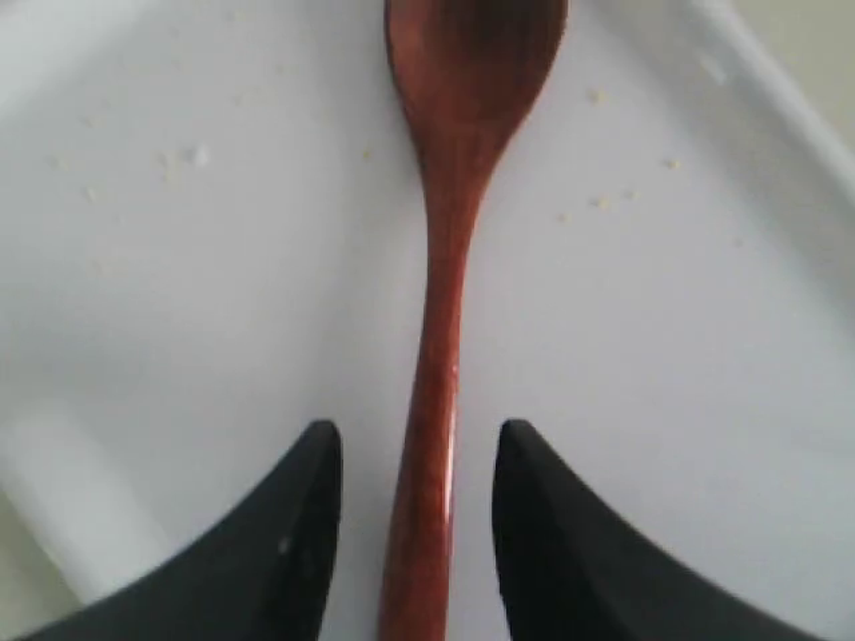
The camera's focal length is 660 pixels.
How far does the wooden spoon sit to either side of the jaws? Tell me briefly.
Estimate: 1.1 cm to the right.
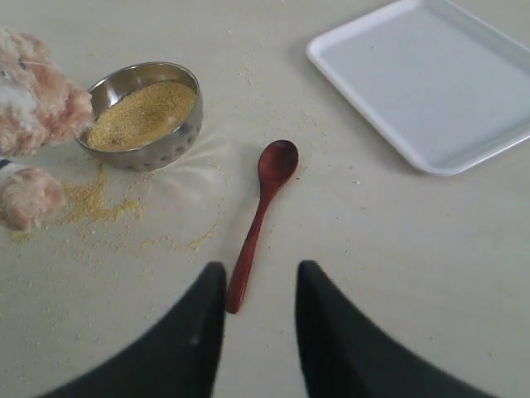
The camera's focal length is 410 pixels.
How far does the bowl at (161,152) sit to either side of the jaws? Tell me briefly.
Estimate: 9.6 cm to the left.
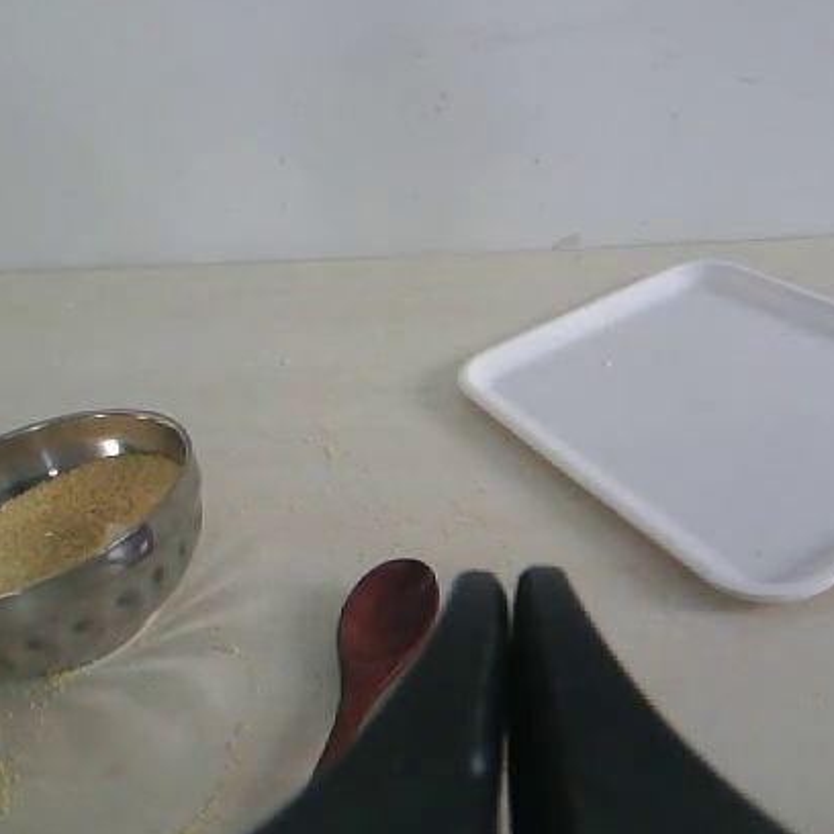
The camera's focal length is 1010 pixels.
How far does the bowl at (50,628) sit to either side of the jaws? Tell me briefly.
Estimate: 16.9 cm to the left.
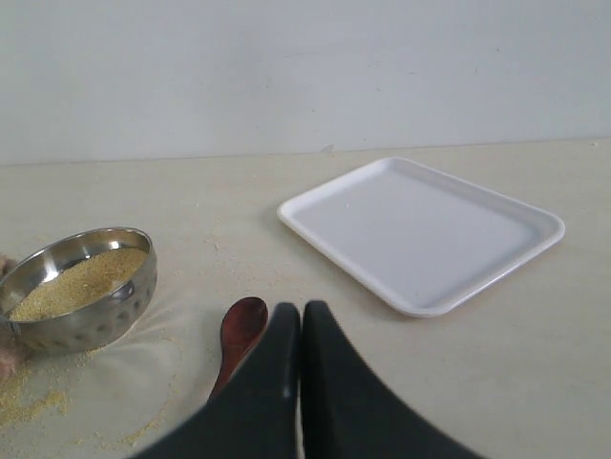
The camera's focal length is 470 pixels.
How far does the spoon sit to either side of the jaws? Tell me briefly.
Estimate: 4.7 cm to the left.
